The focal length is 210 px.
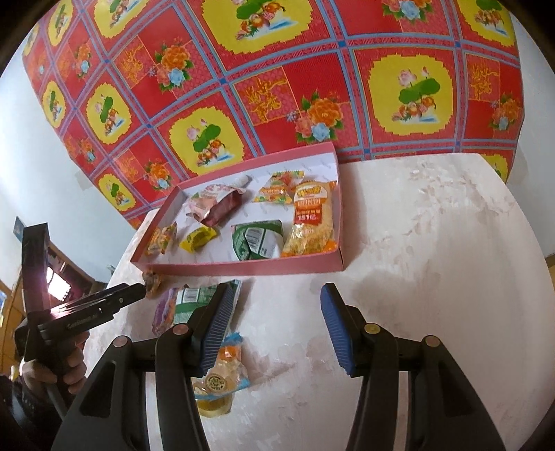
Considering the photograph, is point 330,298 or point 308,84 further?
point 308,84

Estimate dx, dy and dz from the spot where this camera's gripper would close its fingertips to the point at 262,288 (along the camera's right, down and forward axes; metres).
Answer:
(-0.016, 0.015, 0.061)

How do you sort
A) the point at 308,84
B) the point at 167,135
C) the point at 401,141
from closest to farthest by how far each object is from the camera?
1. the point at 308,84
2. the point at 401,141
3. the point at 167,135

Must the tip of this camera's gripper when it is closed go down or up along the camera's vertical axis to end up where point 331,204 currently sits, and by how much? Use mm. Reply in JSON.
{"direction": "up", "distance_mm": 63}

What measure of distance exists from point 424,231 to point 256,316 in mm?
169

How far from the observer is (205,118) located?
25.3 cm

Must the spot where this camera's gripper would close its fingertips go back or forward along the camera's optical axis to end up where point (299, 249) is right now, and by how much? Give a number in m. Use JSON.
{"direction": "forward", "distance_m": 0.056}

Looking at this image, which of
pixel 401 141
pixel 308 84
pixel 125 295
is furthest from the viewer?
pixel 401 141

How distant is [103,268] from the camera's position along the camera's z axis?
0.94 meters

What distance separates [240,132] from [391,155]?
212mm

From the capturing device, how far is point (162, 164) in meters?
0.32

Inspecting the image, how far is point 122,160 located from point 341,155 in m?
0.39

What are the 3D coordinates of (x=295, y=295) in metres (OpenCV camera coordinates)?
(0.015, 0.053, 0.174)

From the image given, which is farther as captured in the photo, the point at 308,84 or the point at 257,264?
the point at 308,84

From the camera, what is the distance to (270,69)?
0.19 metres

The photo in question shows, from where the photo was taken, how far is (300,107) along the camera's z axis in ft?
0.75

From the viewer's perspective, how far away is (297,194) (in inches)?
8.69

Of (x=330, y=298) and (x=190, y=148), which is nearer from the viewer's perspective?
(x=330, y=298)

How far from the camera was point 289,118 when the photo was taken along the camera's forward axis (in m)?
0.24

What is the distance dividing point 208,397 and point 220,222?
0.21m

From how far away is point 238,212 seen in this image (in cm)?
27.6

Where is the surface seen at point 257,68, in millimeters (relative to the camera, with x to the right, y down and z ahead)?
(-24, -191, 194)

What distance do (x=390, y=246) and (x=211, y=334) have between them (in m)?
0.16

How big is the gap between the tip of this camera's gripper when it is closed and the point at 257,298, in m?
0.06

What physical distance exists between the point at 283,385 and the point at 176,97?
346 mm

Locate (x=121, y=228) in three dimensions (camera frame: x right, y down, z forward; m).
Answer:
(-0.503, -0.014, 0.549)

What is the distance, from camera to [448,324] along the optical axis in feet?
0.35
